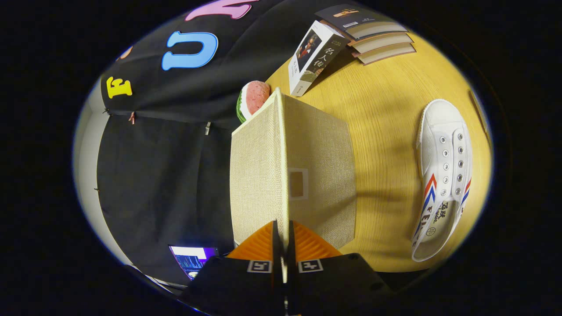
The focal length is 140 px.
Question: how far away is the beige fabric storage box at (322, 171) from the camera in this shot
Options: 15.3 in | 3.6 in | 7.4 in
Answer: 7.4 in

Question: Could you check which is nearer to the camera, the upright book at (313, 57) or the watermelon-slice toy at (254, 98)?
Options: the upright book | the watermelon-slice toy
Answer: the upright book

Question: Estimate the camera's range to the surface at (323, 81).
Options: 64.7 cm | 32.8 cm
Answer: 32.8 cm

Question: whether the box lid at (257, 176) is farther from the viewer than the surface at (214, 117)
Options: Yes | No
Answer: No

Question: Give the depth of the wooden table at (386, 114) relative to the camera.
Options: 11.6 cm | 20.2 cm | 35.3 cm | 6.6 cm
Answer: 20.2 cm

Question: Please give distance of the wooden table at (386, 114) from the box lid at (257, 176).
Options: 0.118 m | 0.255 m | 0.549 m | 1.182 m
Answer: 0.255 m

